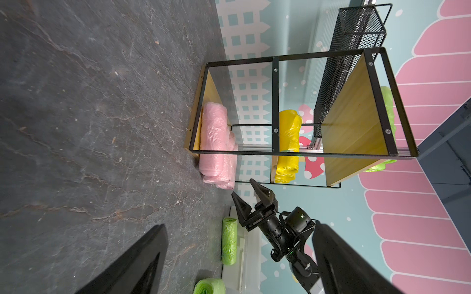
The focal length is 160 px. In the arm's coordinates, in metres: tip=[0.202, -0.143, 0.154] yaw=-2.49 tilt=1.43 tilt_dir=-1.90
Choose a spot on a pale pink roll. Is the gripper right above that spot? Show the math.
Pale pink roll: pixel (215, 134)
Going straight down, the gripper lands at: (46, 221)
Error right in the picture: about 0.225 m
Error up in the picture: about 0.094 m
Picture right, in the arm's axes = (cos(yaw), sin(yaw)) = (cos(-2.49), sin(-2.49)) = (-0.795, -0.606)
Picture up, in the arm's axes = (-sin(yaw), cos(yaw)) = (0.606, -0.795)
Move = error right * picture right + error up * picture up = 0.225 * (-0.795, -0.606) + 0.094 * (0.606, -0.795) = (-0.122, -0.211) m
Goal = tip + move = (0.202, -0.143) + (-0.122, -0.211) = (0.080, -0.354) m
Length of the move = sqrt((-0.122)^2 + (-0.211)^2) = 0.244 m
Lined up (within 0.02 m)? 0.244 >= 0.02, so no
